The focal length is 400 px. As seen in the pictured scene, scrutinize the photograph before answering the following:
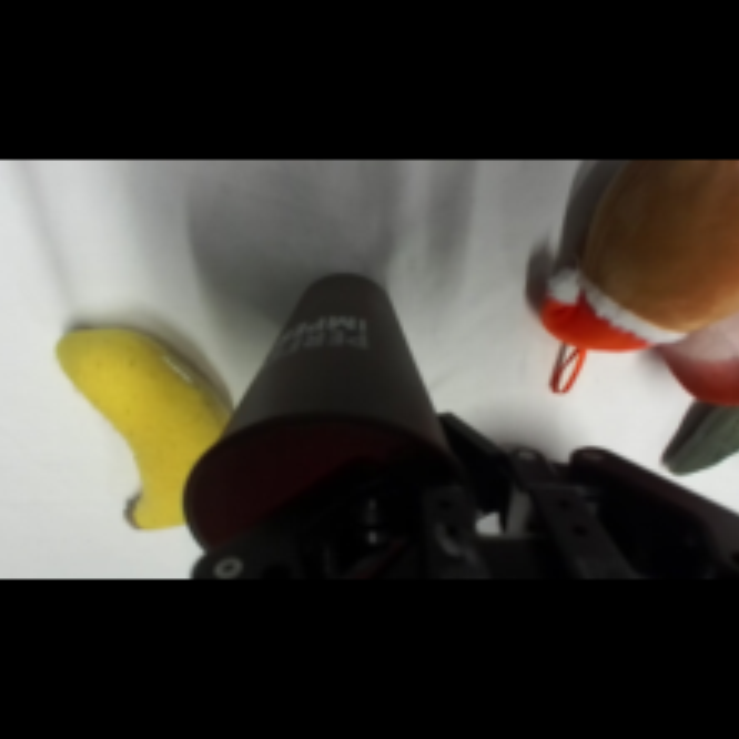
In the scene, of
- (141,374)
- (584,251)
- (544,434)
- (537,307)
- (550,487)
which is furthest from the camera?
(544,434)

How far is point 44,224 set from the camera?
19.3 cm

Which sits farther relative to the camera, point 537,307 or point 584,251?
point 537,307

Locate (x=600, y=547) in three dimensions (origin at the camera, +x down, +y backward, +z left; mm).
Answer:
(34, -77, -44)

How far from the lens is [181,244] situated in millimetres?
207

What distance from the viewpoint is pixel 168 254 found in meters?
0.208

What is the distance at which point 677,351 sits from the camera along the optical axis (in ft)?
0.840

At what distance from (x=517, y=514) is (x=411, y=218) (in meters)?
0.171

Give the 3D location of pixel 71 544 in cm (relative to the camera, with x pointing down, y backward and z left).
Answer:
(12.3, -28.1, 20.8)

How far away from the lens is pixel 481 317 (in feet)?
0.847

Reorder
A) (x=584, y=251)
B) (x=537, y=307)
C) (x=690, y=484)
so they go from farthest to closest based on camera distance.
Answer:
(x=690, y=484)
(x=537, y=307)
(x=584, y=251)

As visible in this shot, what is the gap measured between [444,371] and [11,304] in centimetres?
24.4

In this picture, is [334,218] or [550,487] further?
[334,218]

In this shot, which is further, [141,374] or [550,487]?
[141,374]

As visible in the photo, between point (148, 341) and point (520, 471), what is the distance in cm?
19.0

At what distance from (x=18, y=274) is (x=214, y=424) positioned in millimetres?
119

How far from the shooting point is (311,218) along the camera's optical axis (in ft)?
0.699

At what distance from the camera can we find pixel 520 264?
0.809ft

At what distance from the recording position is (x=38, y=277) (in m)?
0.203

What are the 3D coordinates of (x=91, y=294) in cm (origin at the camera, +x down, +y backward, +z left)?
(-3.9, -21.0, 14.4)

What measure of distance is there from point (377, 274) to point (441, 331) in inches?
2.22

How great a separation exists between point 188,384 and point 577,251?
0.238 meters

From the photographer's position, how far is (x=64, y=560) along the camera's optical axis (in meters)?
0.286
